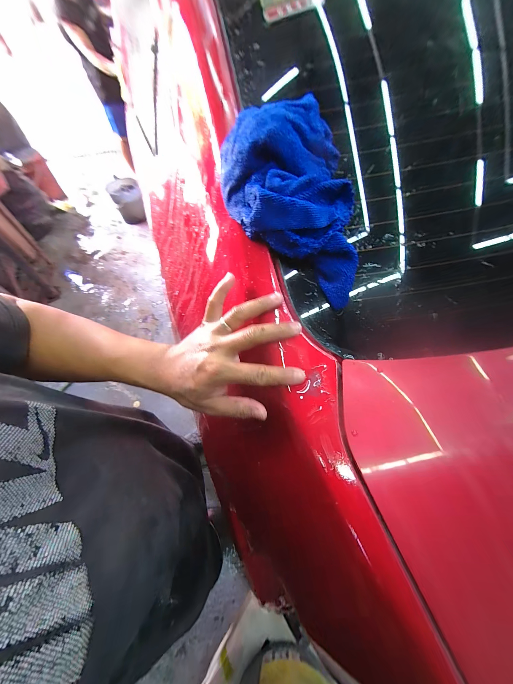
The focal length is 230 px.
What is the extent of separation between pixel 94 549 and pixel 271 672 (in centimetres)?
65.4

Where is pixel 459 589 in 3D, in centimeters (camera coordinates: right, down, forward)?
(22.2, 27.2, 25.6)

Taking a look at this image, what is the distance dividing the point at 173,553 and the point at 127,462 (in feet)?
0.470

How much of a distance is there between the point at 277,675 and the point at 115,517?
0.637 meters

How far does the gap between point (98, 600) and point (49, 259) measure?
2812 mm

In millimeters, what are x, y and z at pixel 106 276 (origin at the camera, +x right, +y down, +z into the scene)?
(-1295, -568, 2019)

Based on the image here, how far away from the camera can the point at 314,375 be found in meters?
0.253

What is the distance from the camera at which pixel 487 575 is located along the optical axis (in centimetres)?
26.1

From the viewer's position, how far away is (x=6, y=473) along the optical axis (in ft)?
0.578

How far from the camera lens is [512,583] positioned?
251 mm

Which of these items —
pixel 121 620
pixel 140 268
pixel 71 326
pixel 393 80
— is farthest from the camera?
pixel 140 268

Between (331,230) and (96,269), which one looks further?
(96,269)

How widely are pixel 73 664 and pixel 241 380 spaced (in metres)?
0.232

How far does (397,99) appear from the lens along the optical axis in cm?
112.0

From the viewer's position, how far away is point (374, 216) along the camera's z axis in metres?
0.820

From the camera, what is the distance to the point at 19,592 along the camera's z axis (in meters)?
0.153

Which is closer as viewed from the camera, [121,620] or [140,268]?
[121,620]

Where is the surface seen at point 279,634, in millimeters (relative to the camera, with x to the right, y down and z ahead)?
(60, 767, 612)

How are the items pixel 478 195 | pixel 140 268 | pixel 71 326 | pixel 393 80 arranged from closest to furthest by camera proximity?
pixel 71 326 < pixel 393 80 < pixel 478 195 < pixel 140 268

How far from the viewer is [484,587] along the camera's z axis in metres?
0.254

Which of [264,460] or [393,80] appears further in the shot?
[393,80]

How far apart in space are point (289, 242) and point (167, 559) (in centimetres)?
41.4

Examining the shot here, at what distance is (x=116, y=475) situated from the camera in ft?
0.895
